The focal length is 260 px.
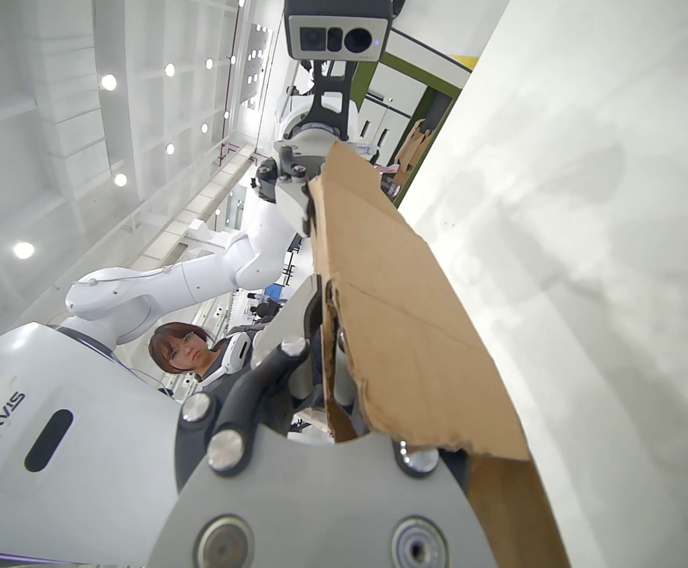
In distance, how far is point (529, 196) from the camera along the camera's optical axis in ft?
0.862

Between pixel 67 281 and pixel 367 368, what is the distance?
18.471 feet

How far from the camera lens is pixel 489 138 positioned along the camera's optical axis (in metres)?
0.339

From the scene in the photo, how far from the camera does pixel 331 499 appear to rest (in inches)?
1.92

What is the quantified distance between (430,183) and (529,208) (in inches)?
9.18

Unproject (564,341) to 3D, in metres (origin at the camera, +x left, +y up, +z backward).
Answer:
(-0.190, -0.062, -0.199)

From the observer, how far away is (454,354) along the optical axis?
0.269 ft

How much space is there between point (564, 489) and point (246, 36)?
8.015m

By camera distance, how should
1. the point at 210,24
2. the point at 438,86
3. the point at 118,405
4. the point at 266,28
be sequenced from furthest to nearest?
the point at 266,28
the point at 210,24
the point at 438,86
the point at 118,405

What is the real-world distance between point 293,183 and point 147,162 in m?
6.028

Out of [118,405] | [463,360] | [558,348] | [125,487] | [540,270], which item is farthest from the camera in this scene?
[118,405]

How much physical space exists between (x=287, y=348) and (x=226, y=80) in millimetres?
7934

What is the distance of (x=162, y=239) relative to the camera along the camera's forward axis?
16.781 ft

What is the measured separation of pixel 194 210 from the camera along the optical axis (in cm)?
568.6

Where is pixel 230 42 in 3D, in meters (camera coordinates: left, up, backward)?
(2.471, 5.258, -5.623)

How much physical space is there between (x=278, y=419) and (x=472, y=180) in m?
0.392

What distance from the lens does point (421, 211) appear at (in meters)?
0.485

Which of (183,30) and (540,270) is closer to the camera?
(540,270)

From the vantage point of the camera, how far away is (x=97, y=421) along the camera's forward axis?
0.963 feet

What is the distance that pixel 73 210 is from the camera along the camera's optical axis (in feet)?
12.319

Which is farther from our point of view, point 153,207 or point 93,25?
point 153,207

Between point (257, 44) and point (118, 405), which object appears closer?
point (118, 405)

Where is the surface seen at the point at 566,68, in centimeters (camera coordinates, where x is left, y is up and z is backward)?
(-24.6, 21.4, -24.2)
